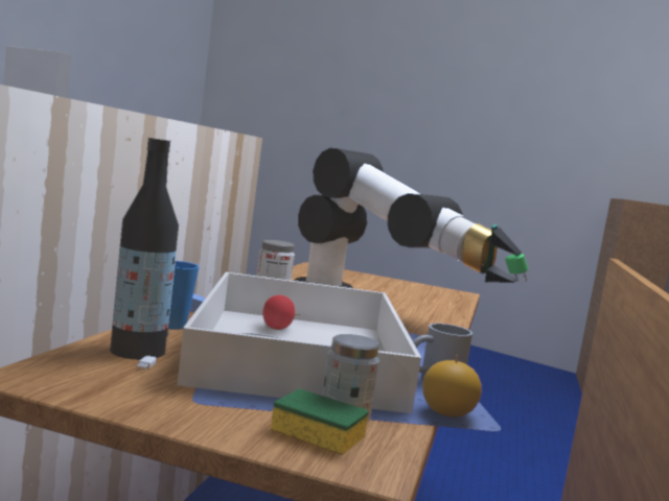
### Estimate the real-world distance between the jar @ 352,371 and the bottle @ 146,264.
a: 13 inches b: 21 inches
a

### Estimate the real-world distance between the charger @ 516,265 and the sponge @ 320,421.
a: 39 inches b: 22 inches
b

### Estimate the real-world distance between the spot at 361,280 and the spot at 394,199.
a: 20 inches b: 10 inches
a

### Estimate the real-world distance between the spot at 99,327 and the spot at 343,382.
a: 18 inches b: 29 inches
b

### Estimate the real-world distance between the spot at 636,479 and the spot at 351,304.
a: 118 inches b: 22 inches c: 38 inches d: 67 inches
b

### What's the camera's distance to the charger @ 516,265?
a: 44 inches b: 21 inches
a

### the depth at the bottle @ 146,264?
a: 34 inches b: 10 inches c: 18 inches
a

